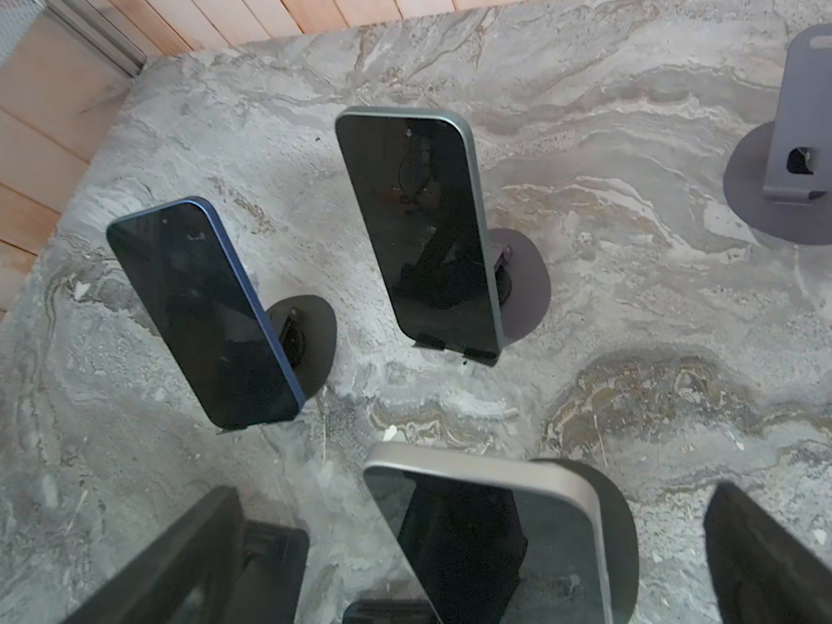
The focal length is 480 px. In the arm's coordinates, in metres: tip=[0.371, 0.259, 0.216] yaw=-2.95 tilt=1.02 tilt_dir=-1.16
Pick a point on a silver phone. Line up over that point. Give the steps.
Silver phone: pixel (493, 524)
Where the gripper would land: (531, 519)
Offset right in the image ≈ -0.014 m
Offset up in the image ≈ 0.000 m
Image right, in the arm's axes = (cos(yaw), sin(yaw)) = (cos(-2.95), sin(-2.95)) = (-0.982, -0.190)
Image up, in the arm's axes = (-sin(yaw), cos(yaw)) = (0.190, -0.982)
Move = offset right · image right + offset up · image up = -0.014 · (-0.982, -0.190) + 0.000 · (0.190, -0.982) = (0.014, 0.003) m
New position = tip + move = (0.371, 0.259) + (0.014, 0.003) = (0.385, 0.262) m
Length of the move = √(0.014² + 0.003²) = 0.014 m
Already lined up (within 0.02 m)? 0.014 < 0.02, so yes
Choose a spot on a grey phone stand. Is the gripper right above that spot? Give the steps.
Grey phone stand: pixel (816, 167)
Where the gripper would land: (531, 519)
Offset right in the image ≈ 0.136 m
Offset up in the image ≈ 0.153 m
Image right, in the arm's axes = (cos(yaw), sin(yaw)) = (cos(-2.95), sin(-2.95)) = (-0.982, -0.190)
Image up, in the arm's axes = (-sin(yaw), cos(yaw)) = (0.190, -0.982)
Move = offset right · image right + offset up · image up = 0.136 · (-0.982, -0.190) + 0.153 · (0.190, -0.982) = (-0.104, -0.176) m
New position = tip + move = (0.371, 0.259) + (-0.104, -0.176) = (0.267, 0.083) m
Length of the move = √((-0.104)² + (-0.176)²) = 0.204 m
Lined up (within 0.02 m)? 0.204 ≥ 0.02, so no
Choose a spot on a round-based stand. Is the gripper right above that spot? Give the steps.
Round-based stand: pixel (302, 319)
Where the gripper would land: (531, 519)
Offset right in the image ≈ -0.215 m
Offset up in the image ≈ 0.134 m
Image right, in the arm's axes = (cos(yaw), sin(yaw)) = (cos(-2.95), sin(-2.95)) = (-0.982, -0.190)
Image up, in the arm's axes = (-sin(yaw), cos(yaw)) = (0.190, -0.982)
Move = offset right · image right + offset up · image up = -0.215 · (-0.982, -0.190) + 0.134 · (0.190, -0.982) = (0.237, -0.091) m
New position = tip + move = (0.371, 0.259) + (0.237, -0.091) = (0.608, 0.168) m
Length of the move = √(0.237² + (-0.091)²) = 0.254 m
Lined up (within 0.02 m)? 0.254 ≥ 0.02, so no
